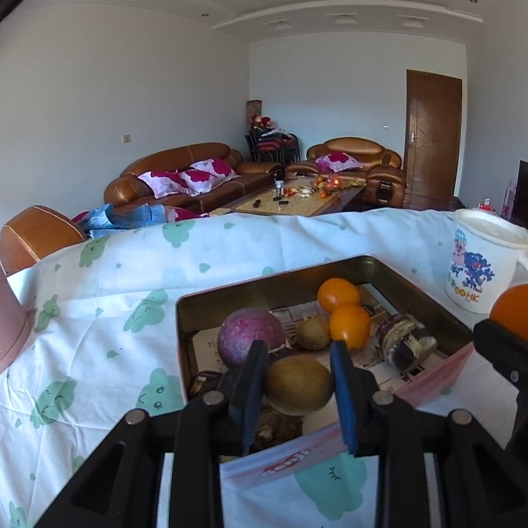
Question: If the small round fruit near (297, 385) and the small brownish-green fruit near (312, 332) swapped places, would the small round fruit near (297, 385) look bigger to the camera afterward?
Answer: no

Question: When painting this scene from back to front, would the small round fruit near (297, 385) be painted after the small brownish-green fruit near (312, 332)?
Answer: yes

